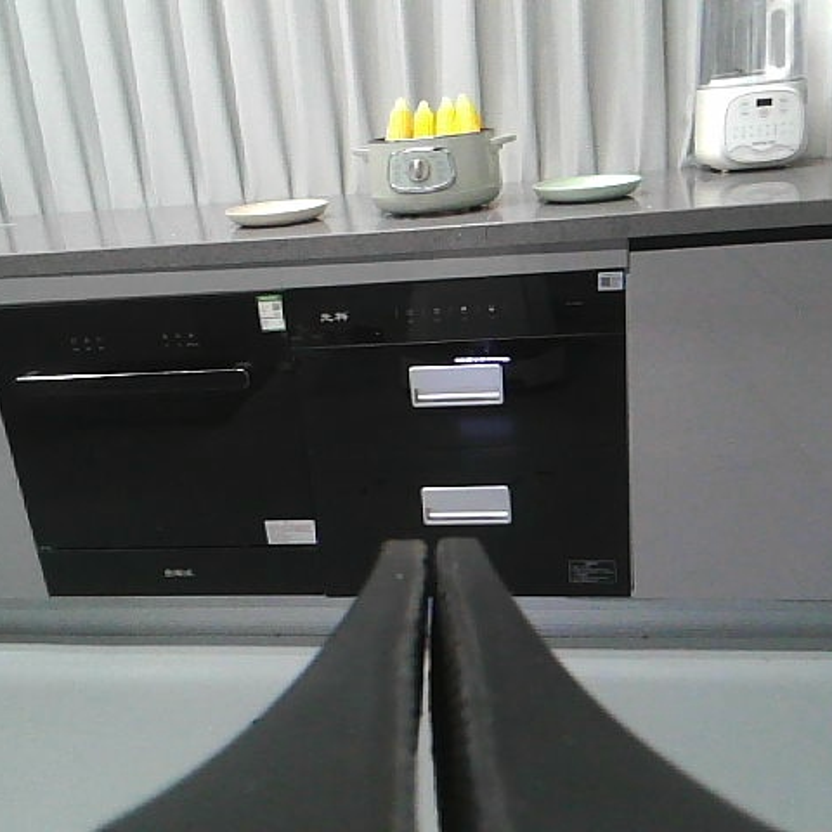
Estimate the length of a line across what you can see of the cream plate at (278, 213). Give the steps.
Physical span: about 17.9 cm
Edge pixels: (228, 218), (326, 209)
Apparent span = sqrt((326 - 228)^2 + (218 - 209)^2) = 98 px
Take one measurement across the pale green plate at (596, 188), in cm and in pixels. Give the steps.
Physical span: about 17.9 cm
Edge pixels: (534, 192), (638, 186)
Apparent span = sqrt((638 - 534)^2 + (192 - 186)^2) = 104 px
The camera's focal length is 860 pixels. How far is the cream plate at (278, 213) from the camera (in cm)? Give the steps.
Distance from the camera = focal length * physical span / apparent span = 860 * 17.9 / 98 = 157.1 cm
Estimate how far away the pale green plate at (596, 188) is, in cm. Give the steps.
Distance from the camera = focal length * physical span / apparent span = 860 * 17.9 / 104 = 148.0 cm
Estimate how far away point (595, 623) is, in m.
1.64
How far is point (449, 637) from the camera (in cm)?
9.3
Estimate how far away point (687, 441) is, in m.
1.48
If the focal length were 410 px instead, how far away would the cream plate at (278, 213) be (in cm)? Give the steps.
Distance from the camera = focal length * physical span / apparent span = 410 * 17.9 / 98 = 74.9 cm
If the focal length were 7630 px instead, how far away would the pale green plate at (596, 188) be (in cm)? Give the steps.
Distance from the camera = focal length * physical span / apparent span = 7630 * 17.9 / 104 = 1313.2 cm
